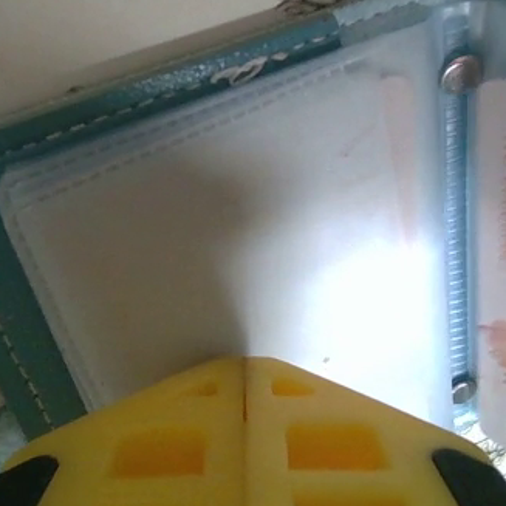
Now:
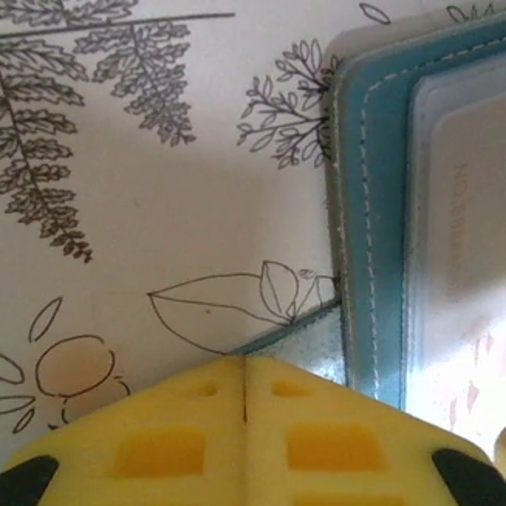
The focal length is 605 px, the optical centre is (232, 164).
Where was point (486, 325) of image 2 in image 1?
hidden
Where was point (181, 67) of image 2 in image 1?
out of view
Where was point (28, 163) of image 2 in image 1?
out of view
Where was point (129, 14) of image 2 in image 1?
out of view
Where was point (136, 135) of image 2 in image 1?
out of view
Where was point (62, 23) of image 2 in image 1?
out of view
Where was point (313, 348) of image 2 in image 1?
hidden
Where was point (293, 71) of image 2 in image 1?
out of view
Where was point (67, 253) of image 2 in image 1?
out of view
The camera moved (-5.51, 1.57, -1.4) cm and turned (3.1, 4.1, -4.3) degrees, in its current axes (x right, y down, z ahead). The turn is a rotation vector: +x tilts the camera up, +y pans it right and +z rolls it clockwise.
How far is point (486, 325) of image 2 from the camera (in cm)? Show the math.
Same point in image 1: hidden, so can't triangulate
Depth by eye ≈ 10.9 cm
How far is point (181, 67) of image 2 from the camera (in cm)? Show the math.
Same point in image 1: out of view, so can't triangulate
Depth by eye ≈ 7.2 cm
